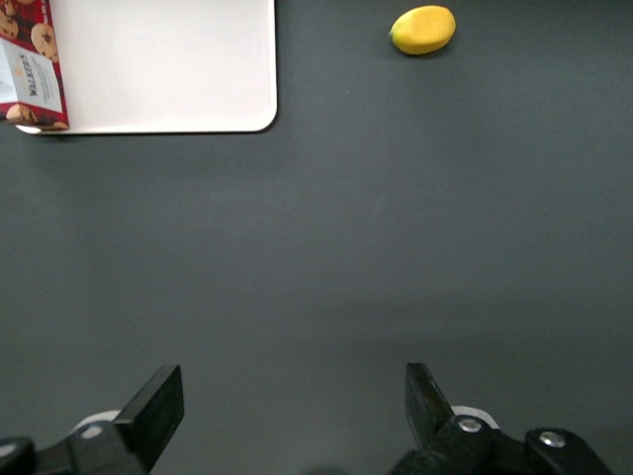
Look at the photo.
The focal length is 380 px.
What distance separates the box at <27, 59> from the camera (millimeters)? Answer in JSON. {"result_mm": 487}
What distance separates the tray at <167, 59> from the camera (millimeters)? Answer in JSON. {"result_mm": 532}
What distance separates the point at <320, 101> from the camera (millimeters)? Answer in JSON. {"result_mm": 546}
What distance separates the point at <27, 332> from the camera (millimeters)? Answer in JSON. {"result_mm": 590}
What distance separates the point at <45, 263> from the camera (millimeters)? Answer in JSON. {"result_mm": 575}
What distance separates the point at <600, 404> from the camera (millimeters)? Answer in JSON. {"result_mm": 621}
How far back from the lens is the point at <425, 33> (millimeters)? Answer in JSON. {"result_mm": 505}
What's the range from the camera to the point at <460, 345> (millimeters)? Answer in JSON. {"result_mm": 603}
